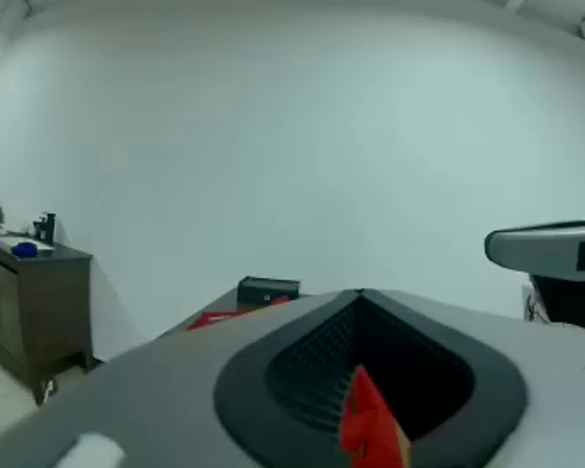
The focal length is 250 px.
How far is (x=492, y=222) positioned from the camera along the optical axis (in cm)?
107.5

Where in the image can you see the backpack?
(373, 436)

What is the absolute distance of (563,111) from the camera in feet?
3.116

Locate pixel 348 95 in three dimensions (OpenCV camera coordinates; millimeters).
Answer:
(270, -703, 1153)

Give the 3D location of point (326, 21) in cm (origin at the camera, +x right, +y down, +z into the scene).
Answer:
(14.7, -122.6, 115.3)

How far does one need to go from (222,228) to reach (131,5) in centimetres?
183.9

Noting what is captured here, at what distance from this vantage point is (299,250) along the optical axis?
1215 millimetres

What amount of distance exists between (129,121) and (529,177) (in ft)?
7.667

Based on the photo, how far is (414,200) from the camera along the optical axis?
1131 millimetres

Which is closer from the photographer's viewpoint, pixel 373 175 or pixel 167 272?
pixel 373 175

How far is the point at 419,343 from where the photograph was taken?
7.9cm

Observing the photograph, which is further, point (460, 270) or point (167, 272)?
point (167, 272)

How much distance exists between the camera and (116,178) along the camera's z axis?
1344mm

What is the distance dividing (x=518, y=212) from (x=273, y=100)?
4.780ft

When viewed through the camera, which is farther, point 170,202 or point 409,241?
point 170,202

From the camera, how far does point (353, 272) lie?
3.889 ft

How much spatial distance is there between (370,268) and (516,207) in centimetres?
87.3

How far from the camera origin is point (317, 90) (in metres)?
1.175
